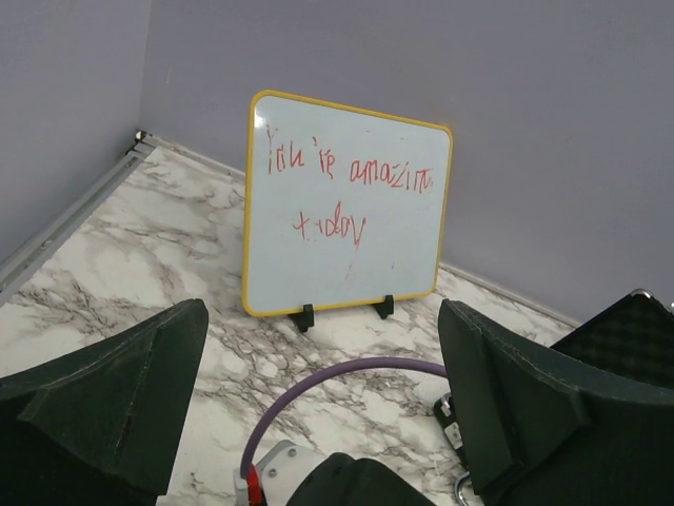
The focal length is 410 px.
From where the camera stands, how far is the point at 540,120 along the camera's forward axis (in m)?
0.645

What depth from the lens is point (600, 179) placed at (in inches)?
27.40

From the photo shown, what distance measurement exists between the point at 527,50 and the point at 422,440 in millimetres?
560

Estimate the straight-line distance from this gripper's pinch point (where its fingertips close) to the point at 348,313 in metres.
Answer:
0.494

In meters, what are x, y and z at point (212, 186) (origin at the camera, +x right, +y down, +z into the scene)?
(-0.219, -0.123, 0.702)

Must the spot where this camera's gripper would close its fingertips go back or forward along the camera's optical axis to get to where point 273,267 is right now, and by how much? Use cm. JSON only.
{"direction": "forward", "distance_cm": 38.4}

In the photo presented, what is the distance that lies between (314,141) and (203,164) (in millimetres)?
291

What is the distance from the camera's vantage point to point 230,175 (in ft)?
2.446

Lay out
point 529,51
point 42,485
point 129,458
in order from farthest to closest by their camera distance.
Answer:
point 529,51
point 129,458
point 42,485

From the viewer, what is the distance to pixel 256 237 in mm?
513

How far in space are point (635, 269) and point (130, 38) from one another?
97.4 cm

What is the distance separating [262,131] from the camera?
491mm

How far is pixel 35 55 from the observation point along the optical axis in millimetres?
416

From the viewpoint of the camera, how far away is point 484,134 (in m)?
0.671

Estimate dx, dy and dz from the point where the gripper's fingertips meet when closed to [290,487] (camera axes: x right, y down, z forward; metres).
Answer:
(-0.027, 0.133, 0.123)

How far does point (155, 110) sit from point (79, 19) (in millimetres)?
257

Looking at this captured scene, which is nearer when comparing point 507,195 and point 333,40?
point 333,40

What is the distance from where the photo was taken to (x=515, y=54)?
58.7 cm

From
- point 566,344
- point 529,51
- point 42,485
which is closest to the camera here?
point 42,485

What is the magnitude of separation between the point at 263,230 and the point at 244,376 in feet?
0.589

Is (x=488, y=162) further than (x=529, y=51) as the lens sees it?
Yes

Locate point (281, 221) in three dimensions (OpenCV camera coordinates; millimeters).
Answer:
(-75, -46, 529)

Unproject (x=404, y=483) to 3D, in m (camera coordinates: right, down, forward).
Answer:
(0.032, 0.110, 0.201)

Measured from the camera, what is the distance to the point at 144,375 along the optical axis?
101 millimetres

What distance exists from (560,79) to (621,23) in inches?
3.60

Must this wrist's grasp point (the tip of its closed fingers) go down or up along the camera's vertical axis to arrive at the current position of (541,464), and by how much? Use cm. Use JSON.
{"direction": "down", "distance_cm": 1.9}
